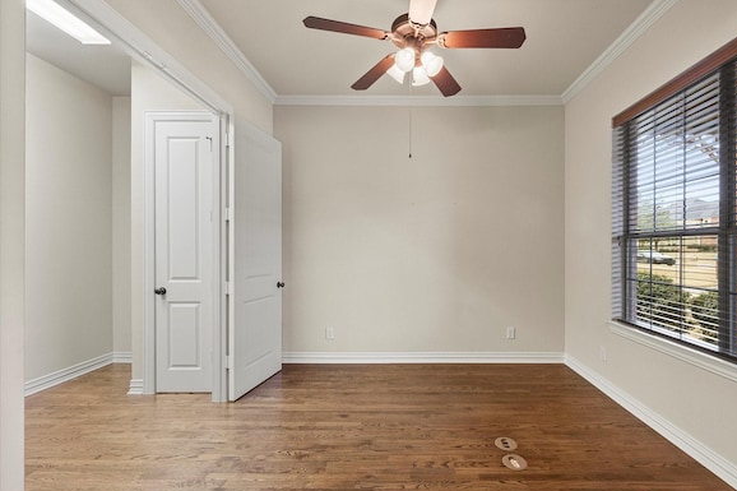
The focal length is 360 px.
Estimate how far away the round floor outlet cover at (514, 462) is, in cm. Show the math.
Endpoints: (502, 457), (527, 466)
Real size ≈ 15.4 cm
Size in the image = √((527 − 502)² + (466 − 457)²) = 27 px
Distance from the camera = focal length × real size ÷ size in the image = 360 × 15.4 ÷ 27 = 205.3 cm
